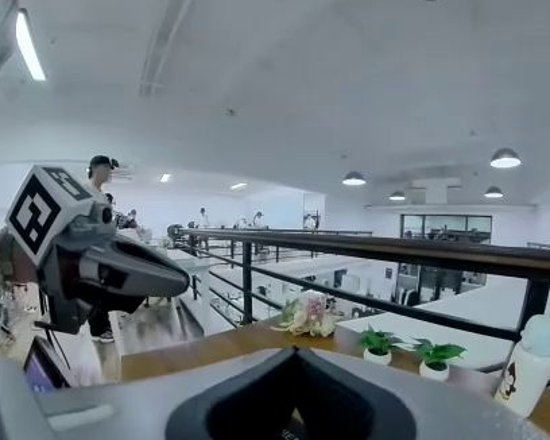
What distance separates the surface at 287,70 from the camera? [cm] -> 282.2 centimeters
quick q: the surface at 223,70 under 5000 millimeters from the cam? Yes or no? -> Yes
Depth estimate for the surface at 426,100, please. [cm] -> 262.3 centimeters
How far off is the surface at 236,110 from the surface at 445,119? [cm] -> 372.7 centimeters
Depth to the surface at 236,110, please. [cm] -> 355.5 centimeters
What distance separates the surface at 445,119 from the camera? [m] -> 2.789 meters
